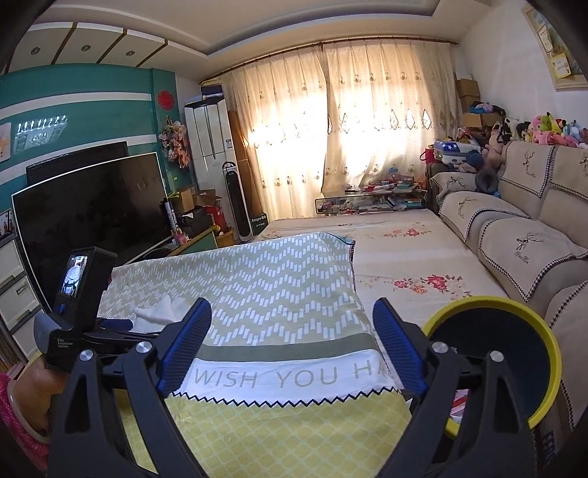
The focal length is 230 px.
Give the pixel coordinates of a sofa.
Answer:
(515, 238)

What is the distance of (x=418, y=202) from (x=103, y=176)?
115.36 inches

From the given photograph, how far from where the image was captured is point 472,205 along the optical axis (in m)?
1.157

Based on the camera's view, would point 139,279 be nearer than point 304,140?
Yes

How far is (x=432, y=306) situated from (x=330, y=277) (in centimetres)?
84.2

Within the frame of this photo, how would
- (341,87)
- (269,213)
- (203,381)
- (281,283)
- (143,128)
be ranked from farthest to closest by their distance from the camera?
(269,213) > (341,87) > (143,128) > (281,283) > (203,381)

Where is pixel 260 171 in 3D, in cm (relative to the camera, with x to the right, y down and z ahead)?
(-40.7, -89.5, 281.0)

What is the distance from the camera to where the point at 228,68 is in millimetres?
2298

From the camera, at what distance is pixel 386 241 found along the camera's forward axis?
1.594 metres

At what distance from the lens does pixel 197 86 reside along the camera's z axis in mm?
2450

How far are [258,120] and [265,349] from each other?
2878 mm

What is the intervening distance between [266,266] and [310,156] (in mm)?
2489

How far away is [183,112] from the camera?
218.9 centimetres

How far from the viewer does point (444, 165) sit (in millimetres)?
1714

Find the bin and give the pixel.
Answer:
[517, 334]

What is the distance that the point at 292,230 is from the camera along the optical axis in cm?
222.3

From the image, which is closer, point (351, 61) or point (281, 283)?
point (281, 283)

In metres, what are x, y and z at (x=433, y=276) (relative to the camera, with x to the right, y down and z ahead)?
(0.778, 0.192, 1.059)

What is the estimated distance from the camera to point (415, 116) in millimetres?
2059

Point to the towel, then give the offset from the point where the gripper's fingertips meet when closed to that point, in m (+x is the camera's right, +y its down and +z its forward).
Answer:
(161, 309), offset (-0.207, 0.071, 0.173)

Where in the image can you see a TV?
[92, 209]
